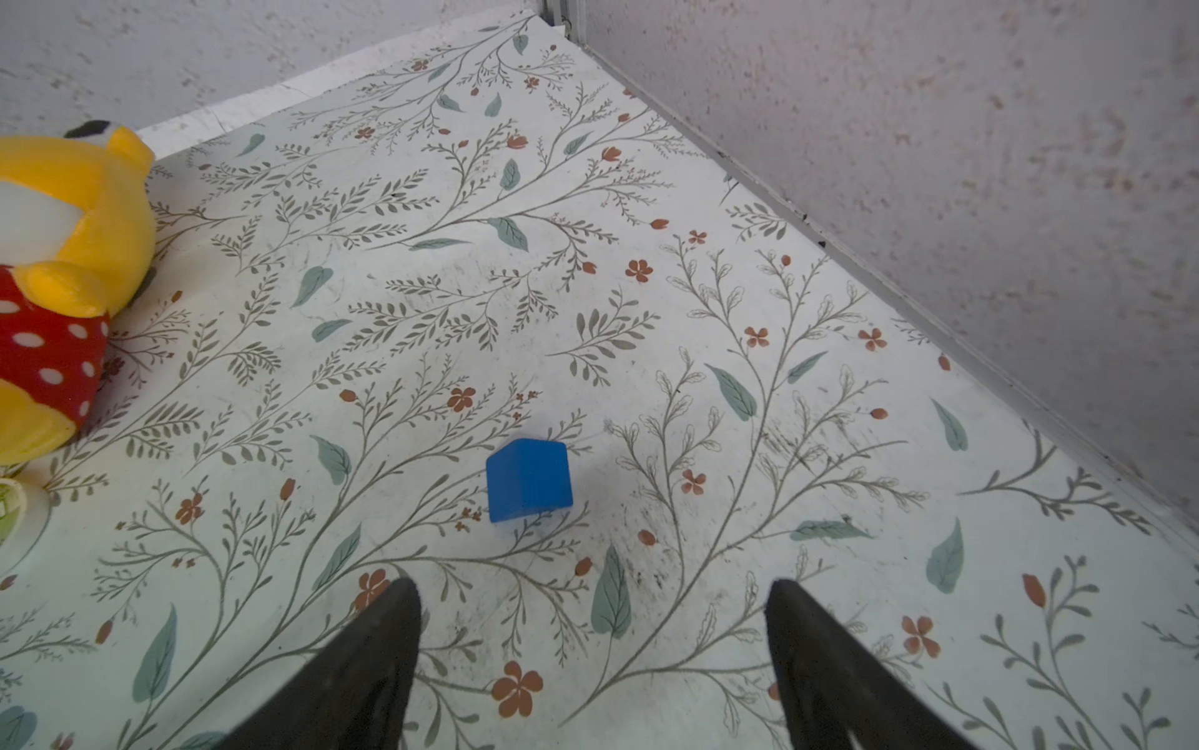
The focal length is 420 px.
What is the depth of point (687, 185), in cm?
29.6
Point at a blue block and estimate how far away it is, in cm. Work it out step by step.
Position in the image: (530, 479)
Endpoints: (486, 483), (569, 472)
Apparent span = √((569 - 486)² + (483 - 472)²) = 84 px
True span ≈ 4.0 cm
Distance from the camera = focal length · true span / apparent span = 420 · 4.0 / 84 = 20.0 cm
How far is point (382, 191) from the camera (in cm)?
31.0
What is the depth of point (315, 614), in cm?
18.4
